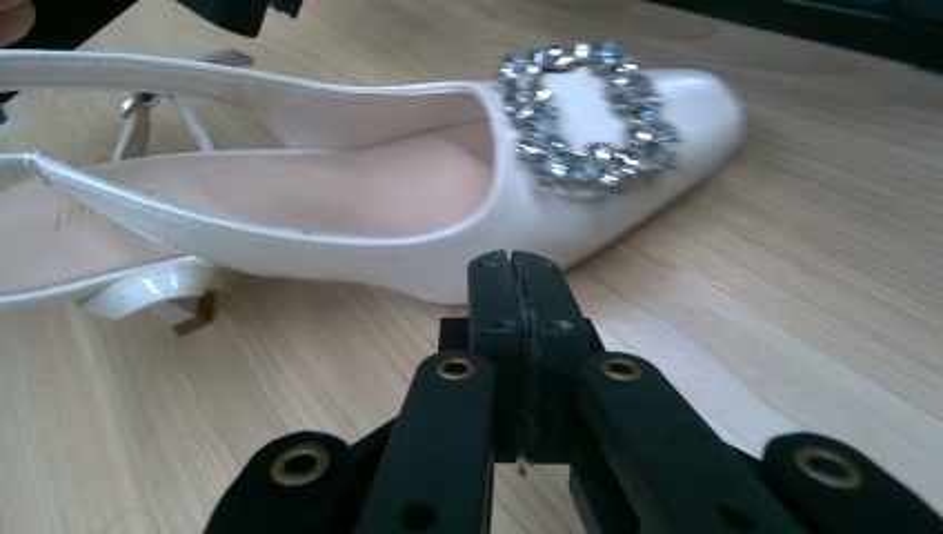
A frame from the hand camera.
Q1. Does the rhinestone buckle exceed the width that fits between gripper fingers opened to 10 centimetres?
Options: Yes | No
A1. No

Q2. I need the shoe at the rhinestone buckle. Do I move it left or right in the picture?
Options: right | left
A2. right

